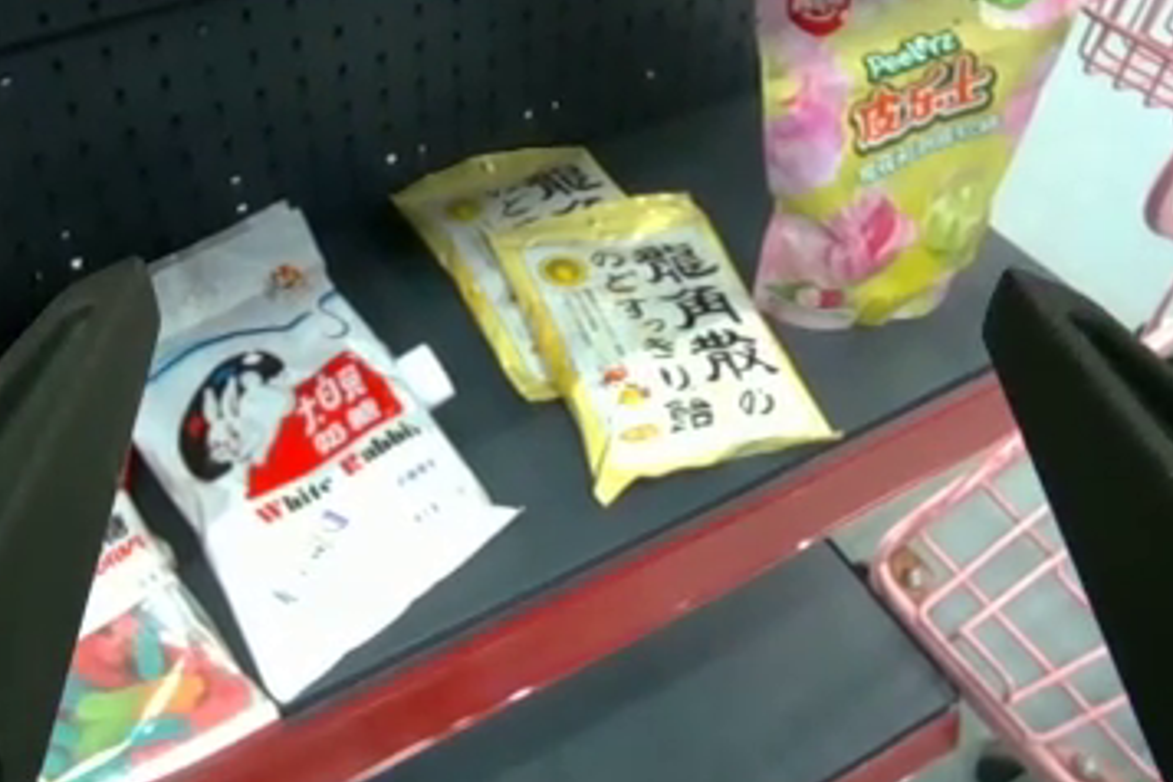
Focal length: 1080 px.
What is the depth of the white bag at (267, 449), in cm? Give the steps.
True span ≈ 12.2 cm
Opposite edges: (181, 512), (391, 360)
Span in pixels = √((391 − 181)² + (512 − 360)²) = 259 px
Distance from the camera = focal length × true span / span in pixels = 1080 × 12.2 / 259 = 50.9 cm
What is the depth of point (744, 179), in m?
0.699
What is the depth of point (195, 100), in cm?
56.7
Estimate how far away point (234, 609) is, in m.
0.465
